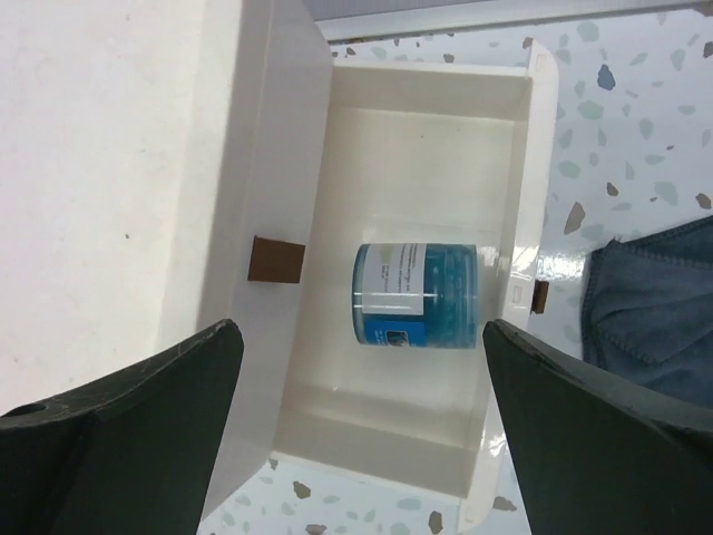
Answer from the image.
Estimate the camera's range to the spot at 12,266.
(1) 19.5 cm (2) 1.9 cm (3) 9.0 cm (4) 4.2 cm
1
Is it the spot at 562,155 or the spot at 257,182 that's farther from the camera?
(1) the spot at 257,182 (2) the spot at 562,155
2
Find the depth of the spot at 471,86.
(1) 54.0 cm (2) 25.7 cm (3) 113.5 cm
2
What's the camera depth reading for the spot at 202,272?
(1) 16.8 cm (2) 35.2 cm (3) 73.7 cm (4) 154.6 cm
1
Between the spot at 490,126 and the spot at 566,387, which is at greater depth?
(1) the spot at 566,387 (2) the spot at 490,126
2
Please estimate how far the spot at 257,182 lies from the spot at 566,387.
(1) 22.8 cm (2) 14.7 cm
2
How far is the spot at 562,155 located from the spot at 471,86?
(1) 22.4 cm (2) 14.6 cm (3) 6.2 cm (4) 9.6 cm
2
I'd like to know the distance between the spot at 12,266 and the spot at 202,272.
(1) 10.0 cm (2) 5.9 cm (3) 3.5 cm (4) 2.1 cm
1
